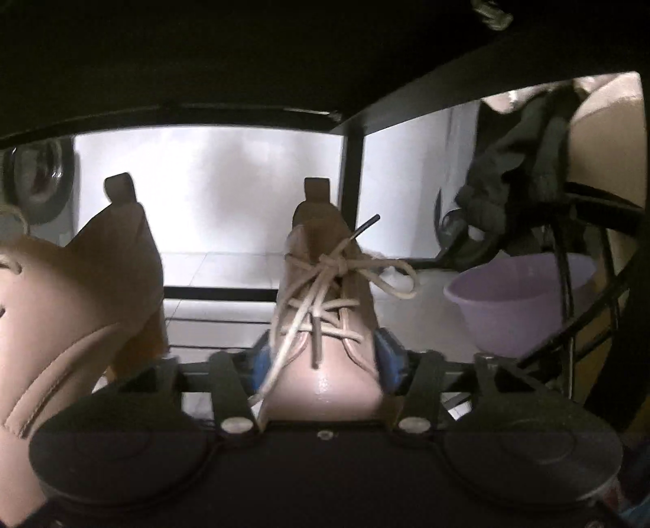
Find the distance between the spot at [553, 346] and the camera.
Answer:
27.7 cm
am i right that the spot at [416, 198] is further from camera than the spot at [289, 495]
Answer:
Yes
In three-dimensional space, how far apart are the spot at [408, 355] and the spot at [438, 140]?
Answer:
154.3 cm
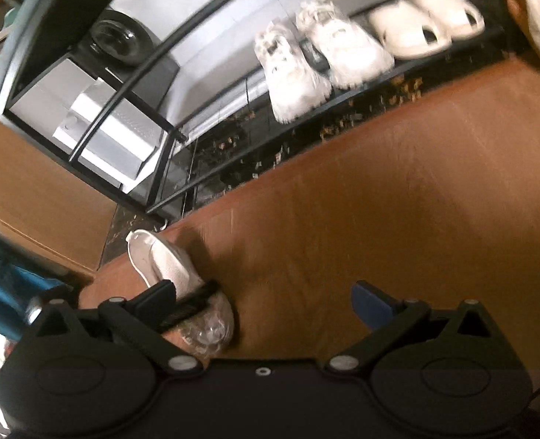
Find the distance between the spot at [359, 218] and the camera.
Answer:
31.4 cm
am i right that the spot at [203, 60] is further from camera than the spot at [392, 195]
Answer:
Yes
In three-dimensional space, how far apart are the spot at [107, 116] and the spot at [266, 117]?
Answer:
31.9 cm
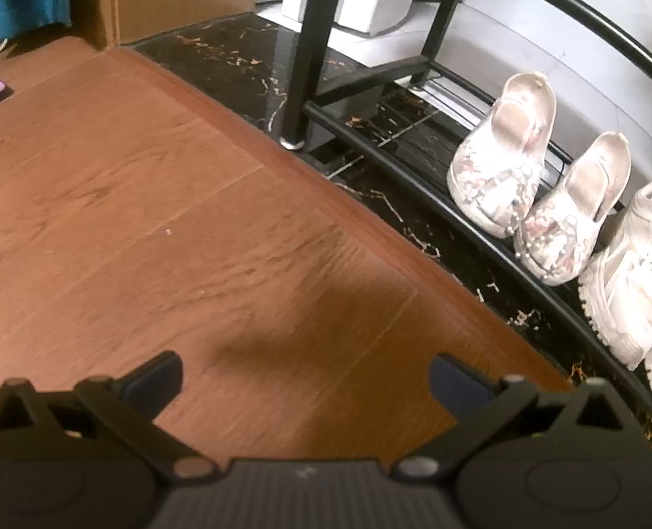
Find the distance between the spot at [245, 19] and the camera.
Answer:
60.5 cm
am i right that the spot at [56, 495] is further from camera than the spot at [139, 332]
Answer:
No
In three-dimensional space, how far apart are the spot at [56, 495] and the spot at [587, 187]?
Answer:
44.6 cm
